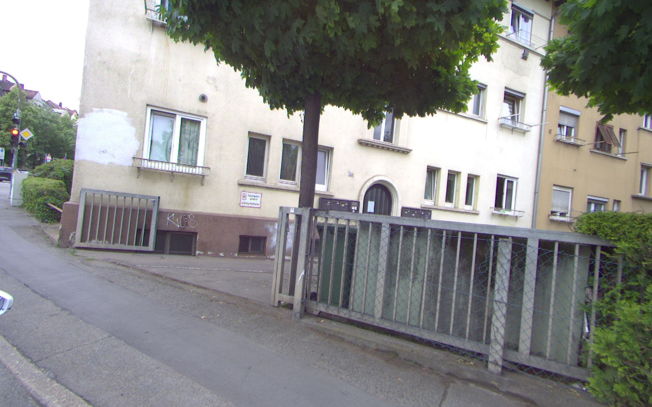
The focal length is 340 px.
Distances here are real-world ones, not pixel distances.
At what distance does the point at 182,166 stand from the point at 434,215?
7.30 m

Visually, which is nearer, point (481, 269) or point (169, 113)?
point (481, 269)

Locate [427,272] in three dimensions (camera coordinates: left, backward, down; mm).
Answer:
(-960, -3216, 552)

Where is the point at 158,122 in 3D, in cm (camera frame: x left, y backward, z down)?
(371, -735, -189)

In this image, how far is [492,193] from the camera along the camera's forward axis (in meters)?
11.5

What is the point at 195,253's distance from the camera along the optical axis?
743 cm

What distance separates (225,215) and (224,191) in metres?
0.54

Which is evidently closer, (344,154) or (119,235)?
(119,235)

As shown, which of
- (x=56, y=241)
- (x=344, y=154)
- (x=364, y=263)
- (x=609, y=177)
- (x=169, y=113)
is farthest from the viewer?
(x=609, y=177)

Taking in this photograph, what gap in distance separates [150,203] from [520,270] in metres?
6.89

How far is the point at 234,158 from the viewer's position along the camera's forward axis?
308 inches

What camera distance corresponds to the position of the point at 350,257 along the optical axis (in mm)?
3953

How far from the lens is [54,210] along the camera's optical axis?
26.8 ft

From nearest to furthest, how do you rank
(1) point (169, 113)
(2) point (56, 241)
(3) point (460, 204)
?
1. (2) point (56, 241)
2. (1) point (169, 113)
3. (3) point (460, 204)

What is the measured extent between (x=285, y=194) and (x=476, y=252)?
19.3 ft

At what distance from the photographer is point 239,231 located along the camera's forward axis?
7.82 metres

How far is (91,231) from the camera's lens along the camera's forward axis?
6596 mm

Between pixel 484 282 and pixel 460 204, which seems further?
pixel 460 204

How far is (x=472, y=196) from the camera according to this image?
11.4m

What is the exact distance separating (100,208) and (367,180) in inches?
247

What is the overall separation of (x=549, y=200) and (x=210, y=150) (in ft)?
40.0

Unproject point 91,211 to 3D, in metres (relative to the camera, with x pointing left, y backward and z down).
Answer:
(4.61, -6.54, -0.02)

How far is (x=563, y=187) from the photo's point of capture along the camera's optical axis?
42.9ft
